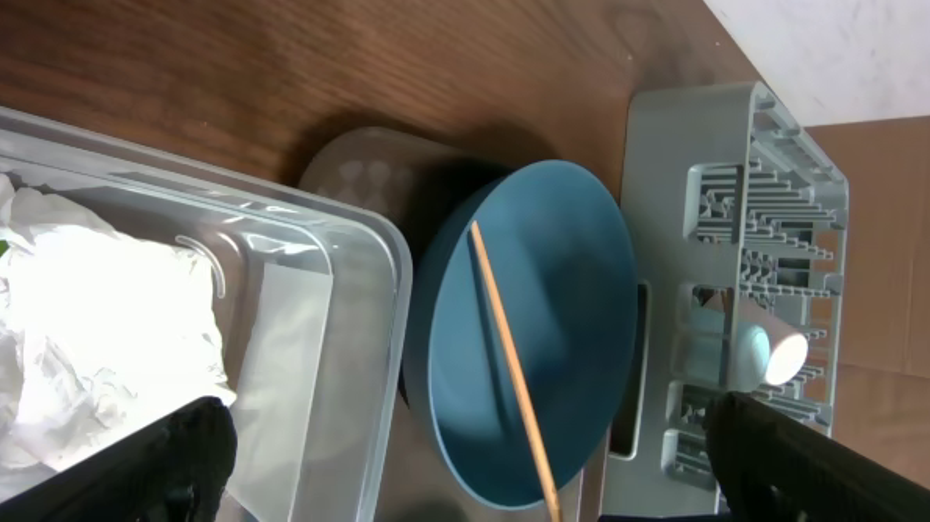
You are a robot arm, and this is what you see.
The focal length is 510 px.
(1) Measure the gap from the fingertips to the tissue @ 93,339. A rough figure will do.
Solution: About 13 centimetres straight-line.
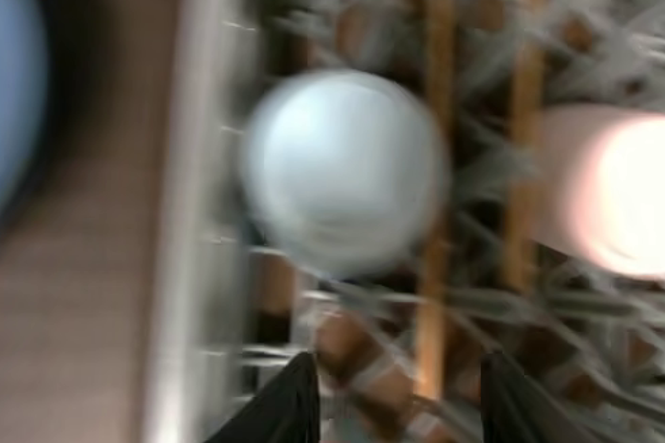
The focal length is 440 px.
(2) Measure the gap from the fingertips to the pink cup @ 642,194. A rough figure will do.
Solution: About 11 centimetres straight-line.
